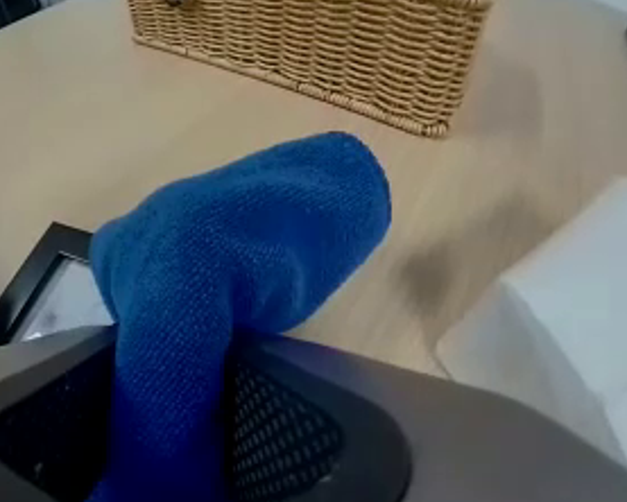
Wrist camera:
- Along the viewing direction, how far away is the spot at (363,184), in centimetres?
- I'd estimate 11.4 centimetres.
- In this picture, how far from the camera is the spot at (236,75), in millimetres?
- 239 millimetres.
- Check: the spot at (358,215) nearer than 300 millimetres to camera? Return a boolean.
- True
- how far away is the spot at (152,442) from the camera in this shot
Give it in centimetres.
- Approximately 7.8 centimetres.
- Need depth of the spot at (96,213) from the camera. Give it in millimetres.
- Somewhere near 153 millimetres.
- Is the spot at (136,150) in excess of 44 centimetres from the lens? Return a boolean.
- False
